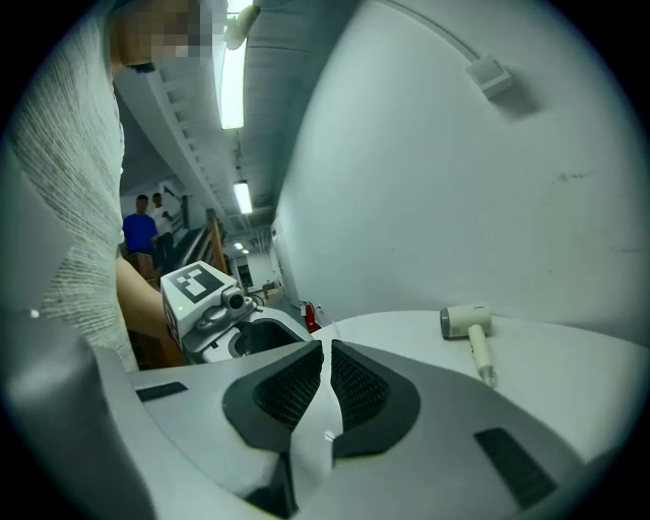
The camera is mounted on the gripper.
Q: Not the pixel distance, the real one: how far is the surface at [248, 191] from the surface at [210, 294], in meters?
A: 2.289 m.
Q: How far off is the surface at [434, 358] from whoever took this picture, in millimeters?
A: 256 mm.
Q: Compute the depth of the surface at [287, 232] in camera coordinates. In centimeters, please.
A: 220.6 cm.
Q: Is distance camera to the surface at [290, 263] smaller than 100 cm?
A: No.
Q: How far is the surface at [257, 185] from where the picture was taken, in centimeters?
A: 228.9 cm.
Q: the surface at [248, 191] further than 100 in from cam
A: No.
